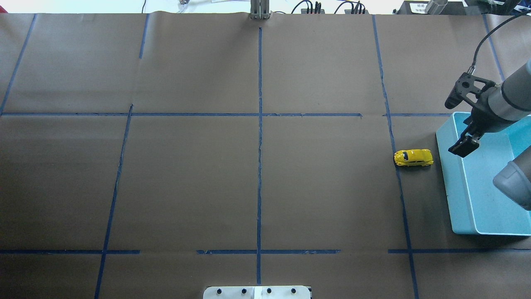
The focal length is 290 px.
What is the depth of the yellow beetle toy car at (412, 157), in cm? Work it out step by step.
Physical span ~ 10.6 cm
Edge pixels: (393, 157), (432, 157)
Span in the image = 432 - 393 = 39 px
Distance from the camera = focal length * physical span / span in the image = 290 * 10.6 / 39 = 78.8 cm
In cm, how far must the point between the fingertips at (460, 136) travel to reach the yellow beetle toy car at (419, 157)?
11.3
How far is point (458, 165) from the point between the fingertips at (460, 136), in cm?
7.8
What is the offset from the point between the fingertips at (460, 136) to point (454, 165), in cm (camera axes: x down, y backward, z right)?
7.3, -4.3, 1.4
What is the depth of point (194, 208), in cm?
79.7
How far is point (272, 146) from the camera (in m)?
0.861
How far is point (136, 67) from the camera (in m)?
0.958
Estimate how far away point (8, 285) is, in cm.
71.4
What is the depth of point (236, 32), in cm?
101.9
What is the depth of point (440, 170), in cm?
83.3
